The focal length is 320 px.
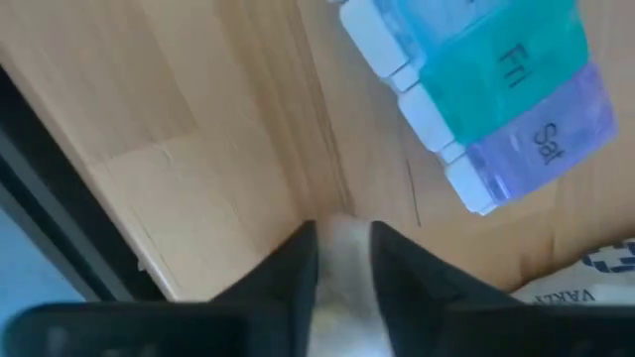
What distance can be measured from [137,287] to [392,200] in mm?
117

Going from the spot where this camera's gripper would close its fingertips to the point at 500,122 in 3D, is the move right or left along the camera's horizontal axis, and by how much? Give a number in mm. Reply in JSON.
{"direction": "right", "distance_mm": 48}

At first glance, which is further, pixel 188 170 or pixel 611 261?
pixel 611 261

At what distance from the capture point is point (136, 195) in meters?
0.123

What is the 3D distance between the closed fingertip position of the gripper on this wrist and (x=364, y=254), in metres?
0.038

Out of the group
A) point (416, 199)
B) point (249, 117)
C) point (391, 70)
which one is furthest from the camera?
point (416, 199)

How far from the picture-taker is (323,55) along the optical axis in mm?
110

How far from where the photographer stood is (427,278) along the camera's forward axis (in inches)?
2.52

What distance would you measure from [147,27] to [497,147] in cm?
12.0

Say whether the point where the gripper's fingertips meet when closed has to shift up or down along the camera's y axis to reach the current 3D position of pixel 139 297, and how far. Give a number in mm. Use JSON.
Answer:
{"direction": "down", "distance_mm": 34}

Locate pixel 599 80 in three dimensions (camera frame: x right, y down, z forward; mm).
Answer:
(91, -31, 102)

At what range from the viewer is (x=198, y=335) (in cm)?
3.4

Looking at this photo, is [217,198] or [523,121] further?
[217,198]

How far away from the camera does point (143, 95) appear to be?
0.108 meters

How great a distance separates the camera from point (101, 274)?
12.8 cm

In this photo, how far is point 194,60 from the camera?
0.106 m

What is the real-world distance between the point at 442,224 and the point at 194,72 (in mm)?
123

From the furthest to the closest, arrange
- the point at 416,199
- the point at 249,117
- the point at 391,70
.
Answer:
the point at 416,199 → the point at 249,117 → the point at 391,70

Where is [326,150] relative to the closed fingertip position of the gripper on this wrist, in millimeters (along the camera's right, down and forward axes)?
(-7, -29, 17)

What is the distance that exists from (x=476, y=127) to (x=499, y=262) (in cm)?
10.2

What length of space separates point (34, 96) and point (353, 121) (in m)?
0.107

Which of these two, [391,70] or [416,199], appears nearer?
[391,70]

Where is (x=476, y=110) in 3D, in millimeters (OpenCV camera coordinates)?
(50, -21, 100)

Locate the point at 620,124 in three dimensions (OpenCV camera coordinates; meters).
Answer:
(0.133, -0.024, 0.140)

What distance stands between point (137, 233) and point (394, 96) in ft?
0.380

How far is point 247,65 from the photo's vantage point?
109 mm

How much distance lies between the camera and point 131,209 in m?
0.125
